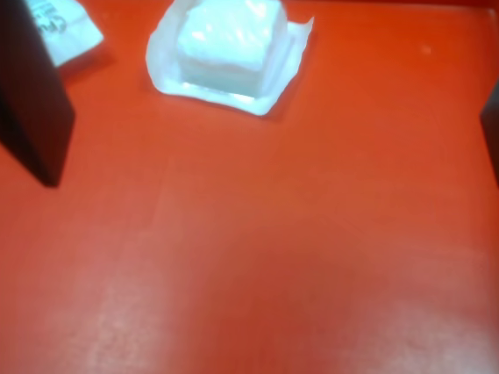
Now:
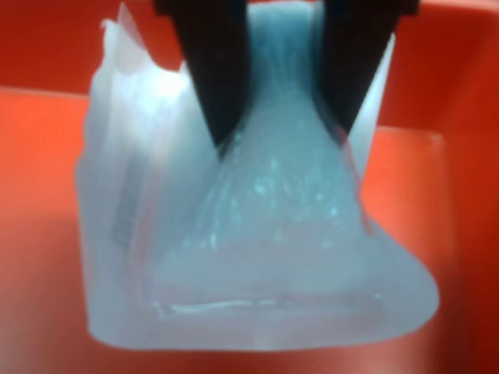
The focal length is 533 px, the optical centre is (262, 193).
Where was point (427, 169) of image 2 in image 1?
[484, 31]
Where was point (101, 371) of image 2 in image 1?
[274, 142]
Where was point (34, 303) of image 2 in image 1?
[229, 108]
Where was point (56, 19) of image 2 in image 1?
out of view
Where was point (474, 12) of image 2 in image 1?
out of view
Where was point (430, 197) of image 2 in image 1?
[486, 47]
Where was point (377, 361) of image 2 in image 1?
[449, 138]
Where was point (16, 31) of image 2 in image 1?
out of view
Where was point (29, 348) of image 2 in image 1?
[230, 130]
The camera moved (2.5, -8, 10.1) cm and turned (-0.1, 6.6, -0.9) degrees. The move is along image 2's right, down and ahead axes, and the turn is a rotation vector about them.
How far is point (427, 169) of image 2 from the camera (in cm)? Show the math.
In image 1: (484, 31)
Lens distortion: small
Corrected for the turn = (484, 31) rotated by (0.1, -6.6, 0.9) degrees = (417, 39)
Disparity in y = 39 − 169 = -130 px
Pixels from centre = 39 − 193 = -154 px
Depth = (focal length × move down − pixels from centre × move ahead) / disparity = (533 × (-8) − (-154) × 10.1) / (-130) = (-4264 − (-1555.4)) / (-130) = -2708.6 / (-130) = 20.8 cm
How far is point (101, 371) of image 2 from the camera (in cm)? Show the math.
In image 1: (274, 142)
Lens distortion: small
Corrected for the turn = (274, 142) rotated by (0.1, -6.6, 0.9) degrees = (213, 141)
Disparity in y = 141 − 371 = -230 px
Pixels from centre = 141 − 193 = -52 px
Depth = (focal length × move down − pixels from centre × move ahead) / disparity = (533 × (-8) − (-52) × 10.1) / (-230) = (-4264 − (-525.2)) / (-230) = -3738.8 / (-230) = 16.3 cm
